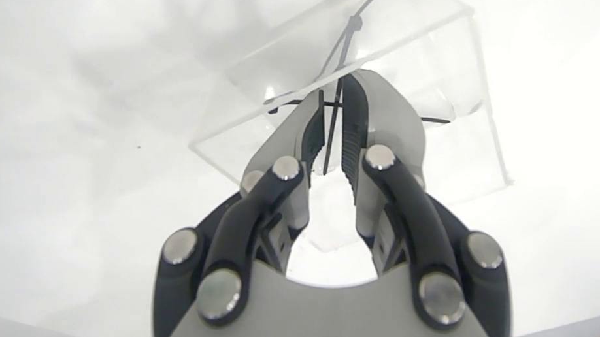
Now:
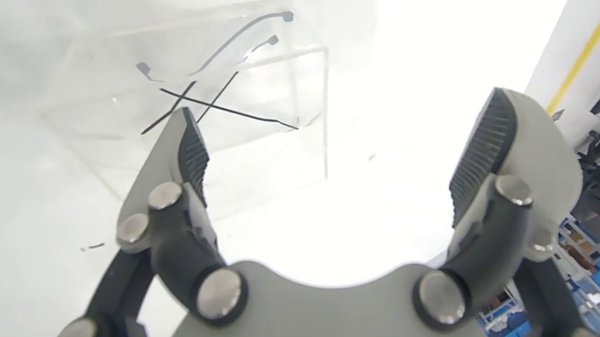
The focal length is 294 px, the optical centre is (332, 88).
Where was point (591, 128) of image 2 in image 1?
out of view
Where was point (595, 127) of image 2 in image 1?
out of view
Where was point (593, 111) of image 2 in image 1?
out of view
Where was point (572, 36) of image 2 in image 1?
out of view
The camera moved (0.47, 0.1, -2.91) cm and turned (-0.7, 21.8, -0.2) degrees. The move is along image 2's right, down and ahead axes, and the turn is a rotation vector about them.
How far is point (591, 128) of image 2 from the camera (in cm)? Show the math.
Match in image 1: out of view, so can't triangulate
Estimated depth ≈ 270.3 cm
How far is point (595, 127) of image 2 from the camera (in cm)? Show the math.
Match in image 1: out of view, so can't triangulate
Estimated depth ≈ 272.5 cm
